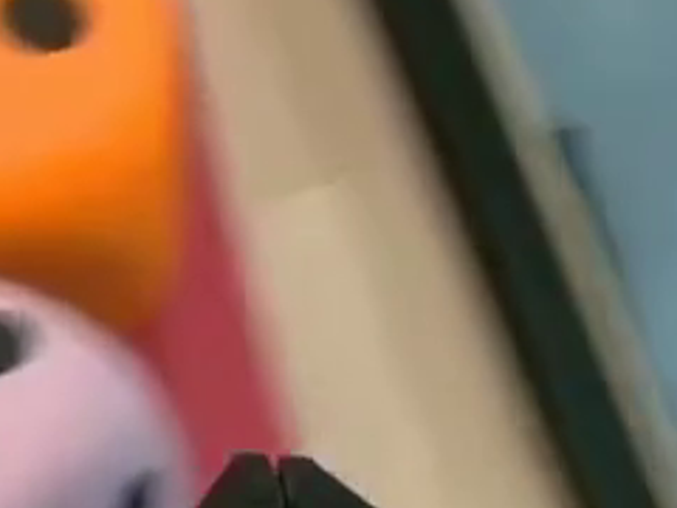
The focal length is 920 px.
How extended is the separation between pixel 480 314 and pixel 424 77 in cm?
7.1

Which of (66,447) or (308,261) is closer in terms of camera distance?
(66,447)

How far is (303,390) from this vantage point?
0.250 metres

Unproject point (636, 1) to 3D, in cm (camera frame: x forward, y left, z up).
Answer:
(138.4, -40.4, 34.6)

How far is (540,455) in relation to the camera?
10.41 inches

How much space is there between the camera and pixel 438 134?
276mm

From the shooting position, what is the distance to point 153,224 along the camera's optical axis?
0.133 meters

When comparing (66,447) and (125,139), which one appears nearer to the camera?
(66,447)

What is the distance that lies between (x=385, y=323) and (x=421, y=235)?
28 mm

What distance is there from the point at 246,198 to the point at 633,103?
1.177 meters

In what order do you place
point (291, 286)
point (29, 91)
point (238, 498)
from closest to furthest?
point (238, 498) < point (29, 91) < point (291, 286)

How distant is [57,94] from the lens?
120 mm

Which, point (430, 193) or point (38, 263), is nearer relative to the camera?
point (38, 263)

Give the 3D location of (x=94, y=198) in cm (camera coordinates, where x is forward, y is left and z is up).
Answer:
(12.2, 3.3, 0.8)

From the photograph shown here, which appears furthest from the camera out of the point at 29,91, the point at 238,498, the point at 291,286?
the point at 291,286

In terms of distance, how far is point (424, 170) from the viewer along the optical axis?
27.3cm

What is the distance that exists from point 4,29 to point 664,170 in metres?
1.304

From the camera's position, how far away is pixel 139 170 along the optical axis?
0.412 feet

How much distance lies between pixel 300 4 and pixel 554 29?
1119mm

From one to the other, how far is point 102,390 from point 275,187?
0.164 metres

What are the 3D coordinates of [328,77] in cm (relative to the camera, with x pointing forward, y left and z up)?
(27.3, 0.4, 5.0)

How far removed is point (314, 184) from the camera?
0.265m

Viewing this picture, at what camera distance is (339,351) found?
0.256 metres
